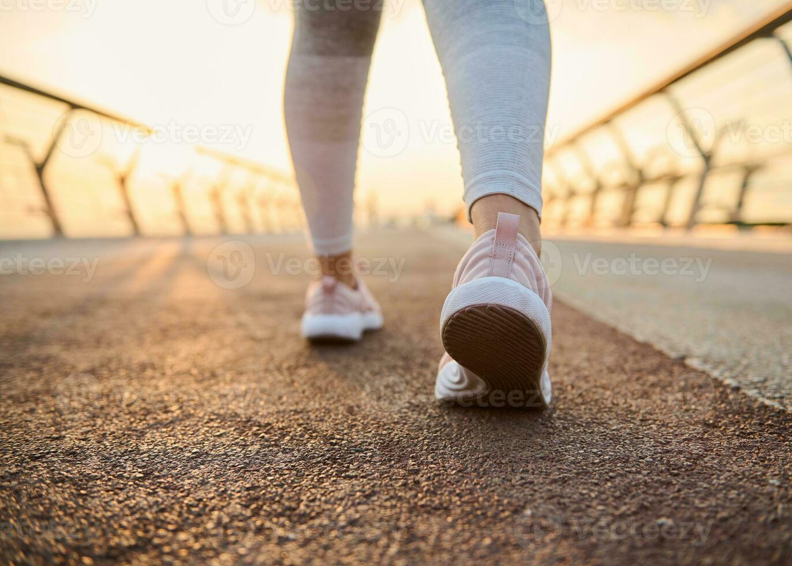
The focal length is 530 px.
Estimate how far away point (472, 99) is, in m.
0.441
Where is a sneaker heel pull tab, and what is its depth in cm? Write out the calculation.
Location: (504, 245)
Edges: (498, 276), (509, 214)
Span in pixels = √((509 − 498)² + (276 − 214)²) = 63 px
Actual span ≈ 4.9 cm
Distance = focal length × actual span / span in pixels = 530 × 4.9 / 63 = 41.2 cm
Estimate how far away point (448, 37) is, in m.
0.462
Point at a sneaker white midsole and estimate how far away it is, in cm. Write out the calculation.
Location: (508, 300)
Edges: (464, 283), (549, 342)
Span in pixels = √((549 − 464)² + (342 − 283)²) = 103 px
Actual span ≈ 7.5 cm
Distance = focal length × actual span / span in pixels = 530 × 7.5 / 103 = 38.6 cm
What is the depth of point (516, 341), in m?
0.387
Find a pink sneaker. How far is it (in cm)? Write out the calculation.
Location: (496, 323)
Edges: (492, 404), (504, 212)
Span in pixels = √((504 − 492)² + (404 − 212)²) = 192 px
Actual span ≈ 14.6 cm
Distance = focal length × actual span / span in pixels = 530 × 14.6 / 192 = 40.3 cm
